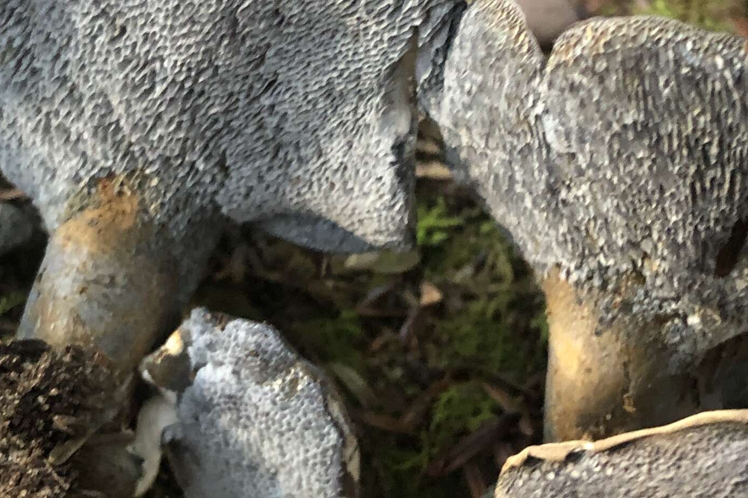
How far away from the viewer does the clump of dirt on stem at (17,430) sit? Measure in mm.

163mm

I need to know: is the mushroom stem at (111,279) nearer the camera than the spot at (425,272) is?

yes

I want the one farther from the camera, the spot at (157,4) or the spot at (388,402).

the spot at (388,402)

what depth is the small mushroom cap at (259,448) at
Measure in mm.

171mm

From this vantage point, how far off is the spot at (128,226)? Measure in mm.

180mm

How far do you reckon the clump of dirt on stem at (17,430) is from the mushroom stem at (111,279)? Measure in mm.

23mm

